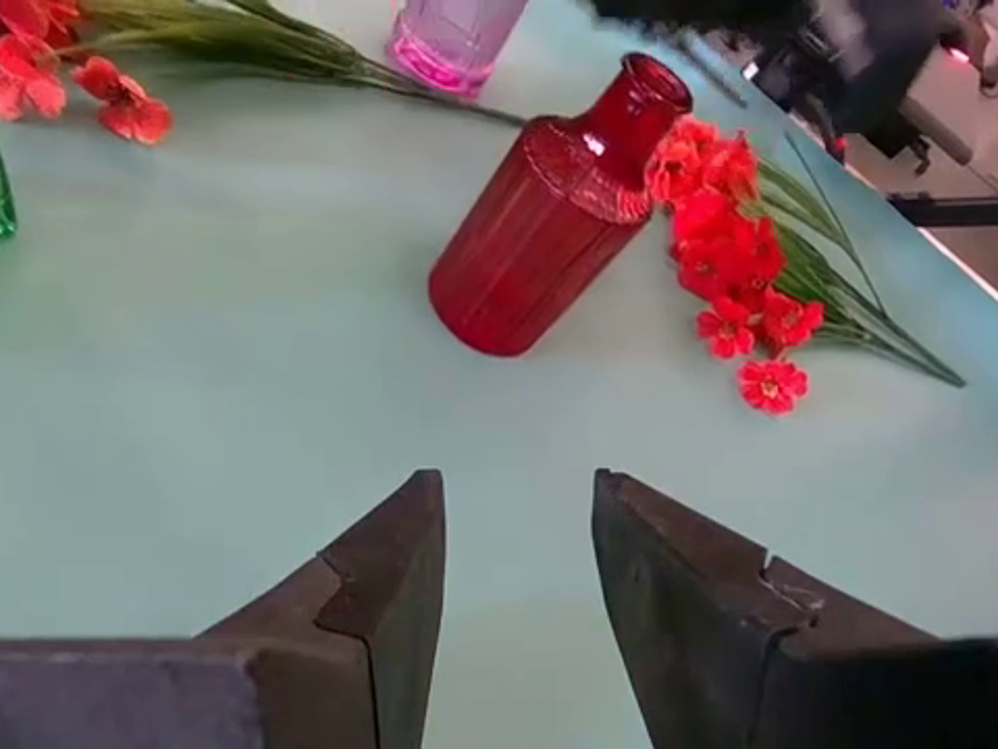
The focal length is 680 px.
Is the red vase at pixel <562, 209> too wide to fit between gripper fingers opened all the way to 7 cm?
no
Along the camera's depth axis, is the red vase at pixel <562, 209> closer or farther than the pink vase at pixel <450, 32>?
closer
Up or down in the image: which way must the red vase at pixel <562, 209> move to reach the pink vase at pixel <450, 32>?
up
